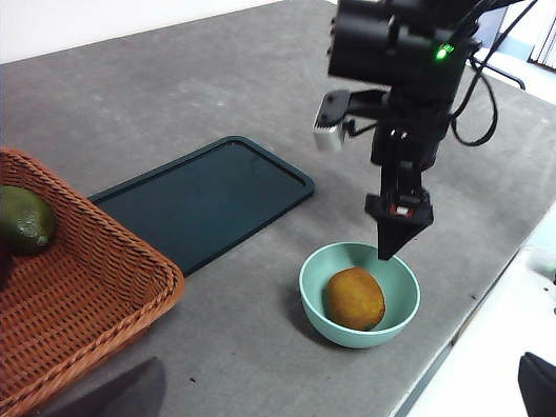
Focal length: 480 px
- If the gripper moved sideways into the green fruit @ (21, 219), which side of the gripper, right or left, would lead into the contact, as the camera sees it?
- left
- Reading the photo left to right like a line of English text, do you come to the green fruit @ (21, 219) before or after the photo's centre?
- before
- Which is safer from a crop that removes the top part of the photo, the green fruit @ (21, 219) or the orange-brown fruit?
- the orange-brown fruit
